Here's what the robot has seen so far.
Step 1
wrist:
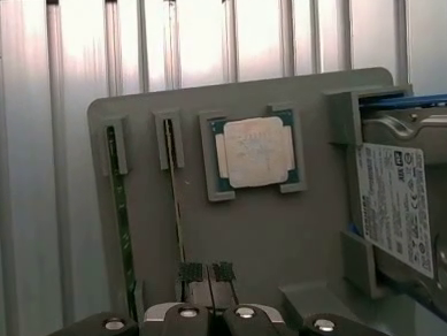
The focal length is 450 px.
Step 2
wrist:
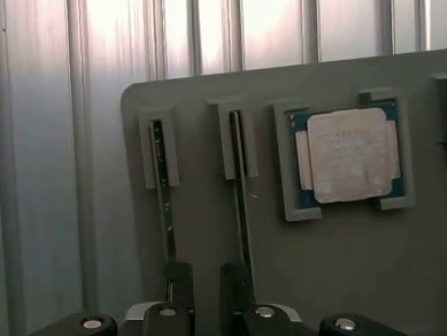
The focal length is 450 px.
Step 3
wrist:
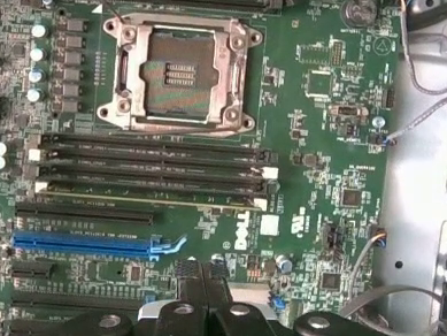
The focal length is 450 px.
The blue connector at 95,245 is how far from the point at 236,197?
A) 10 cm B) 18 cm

A

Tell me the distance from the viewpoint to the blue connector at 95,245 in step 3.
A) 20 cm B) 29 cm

B

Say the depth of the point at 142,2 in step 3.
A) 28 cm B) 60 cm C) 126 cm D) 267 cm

A

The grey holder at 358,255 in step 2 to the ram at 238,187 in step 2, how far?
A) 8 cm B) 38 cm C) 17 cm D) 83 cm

A

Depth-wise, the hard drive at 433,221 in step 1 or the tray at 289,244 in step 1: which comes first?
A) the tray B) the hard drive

B

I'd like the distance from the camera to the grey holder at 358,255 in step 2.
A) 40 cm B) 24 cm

B

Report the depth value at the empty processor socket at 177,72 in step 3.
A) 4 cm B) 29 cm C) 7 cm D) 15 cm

B

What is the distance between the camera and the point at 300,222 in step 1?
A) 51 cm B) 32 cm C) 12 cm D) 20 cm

B

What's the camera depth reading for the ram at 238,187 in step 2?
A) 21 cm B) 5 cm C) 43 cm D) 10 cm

A

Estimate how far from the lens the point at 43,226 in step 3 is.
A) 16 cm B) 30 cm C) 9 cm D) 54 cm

B

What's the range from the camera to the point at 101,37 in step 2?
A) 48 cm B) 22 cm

B

